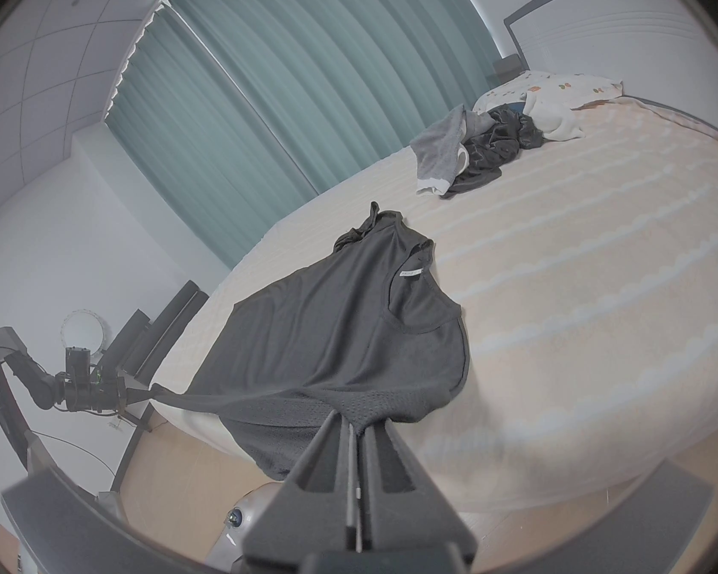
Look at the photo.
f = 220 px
The z-distance from the camera to point [168, 219] is 1.96 meters.
The z-distance from the camera to point [532, 351] is 0.15 meters.
The z-distance from the camera to point [245, 108] is 1.32 meters.
The z-distance from the camera to point [255, 235] is 2.17 meters.
The z-distance from the camera to point [251, 150] is 1.56 meters.
